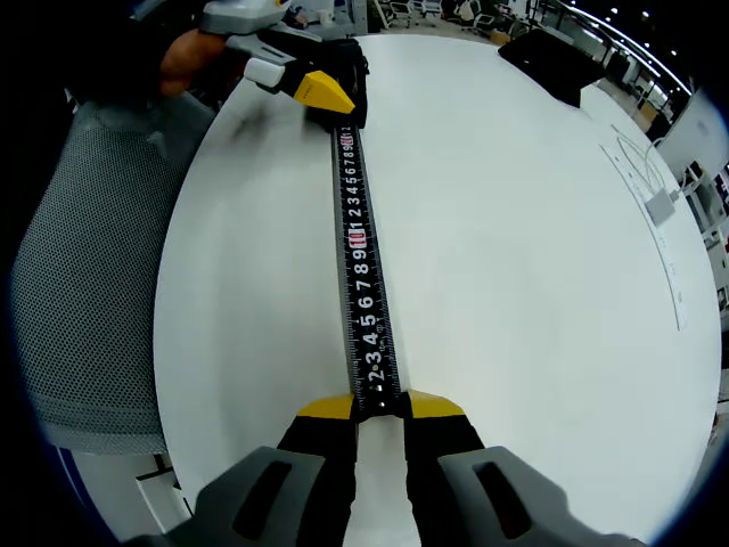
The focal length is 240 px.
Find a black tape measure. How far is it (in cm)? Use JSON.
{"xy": [368, 331], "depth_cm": 12.4}
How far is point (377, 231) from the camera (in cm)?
15.7
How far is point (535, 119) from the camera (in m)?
0.209
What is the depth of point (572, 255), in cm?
14.6
